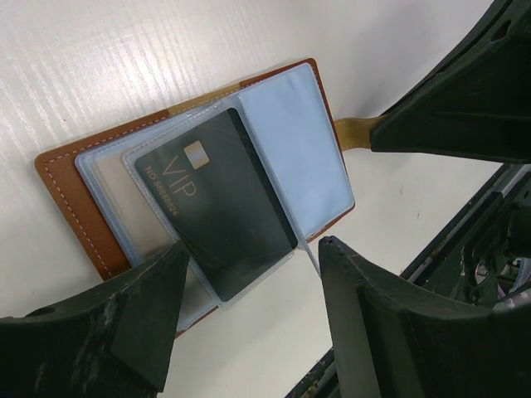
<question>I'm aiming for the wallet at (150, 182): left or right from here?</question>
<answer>Relative to my fingers, the wallet at (150, 182) is on my left.</answer>
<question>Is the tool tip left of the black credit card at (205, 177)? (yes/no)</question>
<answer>no</answer>
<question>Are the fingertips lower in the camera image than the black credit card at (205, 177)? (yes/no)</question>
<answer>Yes.</answer>
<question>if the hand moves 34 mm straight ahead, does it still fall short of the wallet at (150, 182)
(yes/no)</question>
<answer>no</answer>
